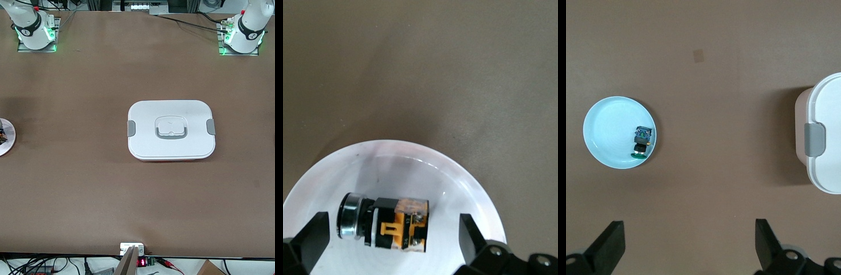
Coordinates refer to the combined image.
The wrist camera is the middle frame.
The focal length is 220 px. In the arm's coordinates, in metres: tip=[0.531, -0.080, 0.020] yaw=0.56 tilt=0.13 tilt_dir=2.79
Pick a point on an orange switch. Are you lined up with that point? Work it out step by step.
Orange switch: at (393, 224)
Where the gripper would land: (396, 218)
Offset right in the image ≈ -0.001 m
Offset up in the image ≈ 0.001 m
Image right, in the arm's axes = (cos(yaw), sin(yaw)) = (cos(0.56), sin(0.56)) = (0.847, 0.531)
Image up, in the arm's axes = (-sin(yaw), cos(yaw)) = (-0.531, 0.847)
Move = offset right × image right + offset up × image up = -0.001 × (0.847, 0.531) + 0.001 × (-0.531, 0.847) = (-0.001, 0.000) m
Goal = tip + move = (0.531, -0.080) + (-0.001, 0.000) = (0.530, -0.080) m
Distance to move = √((-0.001)² + 0.000²) = 0.001 m
Lined up (within 0.02 m)? 0.001 < 0.02, so yes
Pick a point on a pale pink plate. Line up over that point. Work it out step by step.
Pale pink plate: at (399, 163)
Where the gripper would land: (396, 218)
Offset right in the image ≈ 0.000 m
Offset up in the image ≈ 0.039 m
Image right, in the arm's axes = (cos(yaw), sin(yaw)) = (cos(0.56), sin(0.56)) = (0.847, 0.531)
Image up, in the arm's axes = (-sin(yaw), cos(yaw)) = (-0.531, 0.847)
Move = offset right × image right + offset up × image up = 0.000 × (0.847, 0.531) + 0.039 × (-0.531, 0.847) = (-0.021, 0.033) m
Goal = tip + move = (0.531, -0.080) + (-0.021, 0.033) = (0.510, -0.047) m
Distance to move = √((-0.021)² + 0.033²) = 0.039 m
Lined up before moving (within 0.02 m)? 0.039 ≥ 0.02, so no
